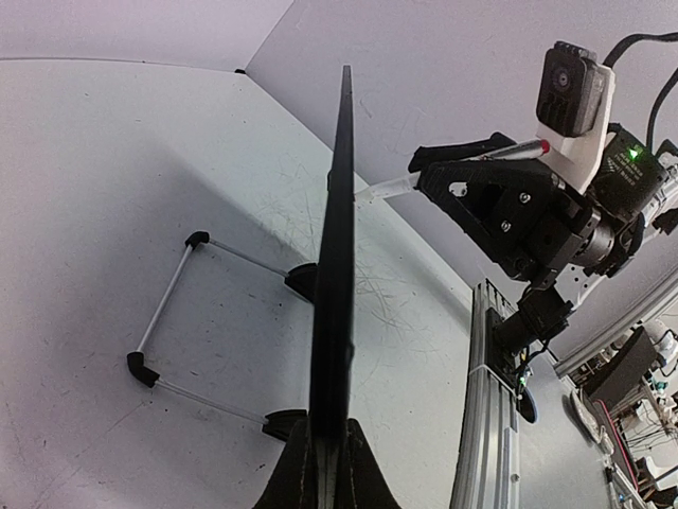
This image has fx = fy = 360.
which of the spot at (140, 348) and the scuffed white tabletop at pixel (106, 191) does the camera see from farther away the scuffed white tabletop at pixel (106, 191)
